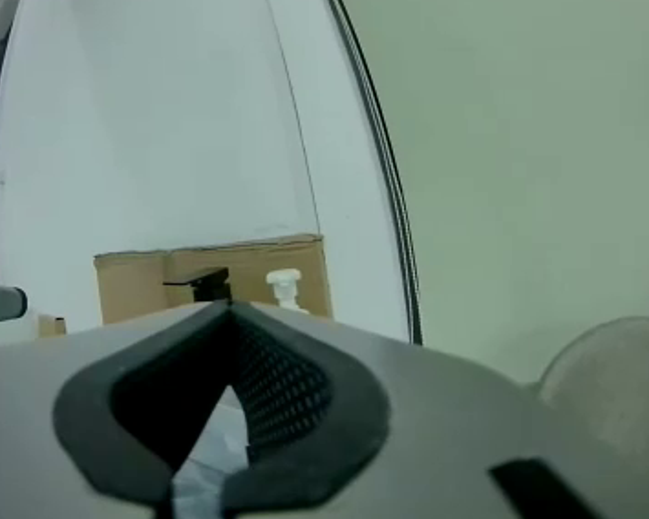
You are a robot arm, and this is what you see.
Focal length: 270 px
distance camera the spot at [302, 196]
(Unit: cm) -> roughly 42.5 centimetres
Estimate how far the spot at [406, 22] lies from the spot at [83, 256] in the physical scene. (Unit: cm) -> roughly 109.1 centimetres
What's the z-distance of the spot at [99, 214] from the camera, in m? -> roughly 0.596 metres
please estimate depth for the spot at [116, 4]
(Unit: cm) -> roughly 45.9 centimetres
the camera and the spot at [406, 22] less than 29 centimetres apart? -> nope
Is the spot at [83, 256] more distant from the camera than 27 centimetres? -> yep
